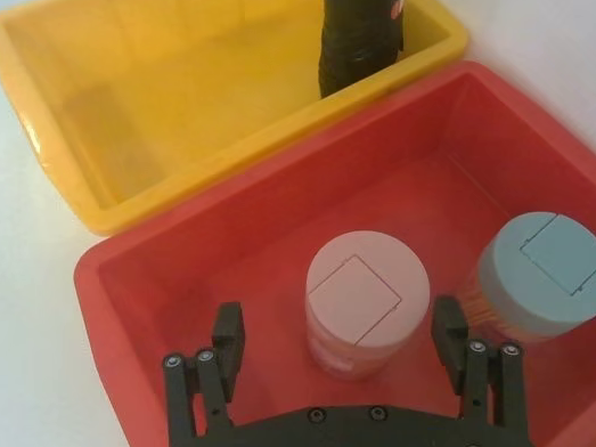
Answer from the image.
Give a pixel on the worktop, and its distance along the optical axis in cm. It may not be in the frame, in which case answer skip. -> x=0, y=332, 25.7 cm
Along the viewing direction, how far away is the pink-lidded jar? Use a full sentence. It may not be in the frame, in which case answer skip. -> The camera is separated from the pink-lidded jar by 16.9 cm.
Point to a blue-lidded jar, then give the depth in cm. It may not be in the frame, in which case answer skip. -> x=546, y=282, 17.2 cm
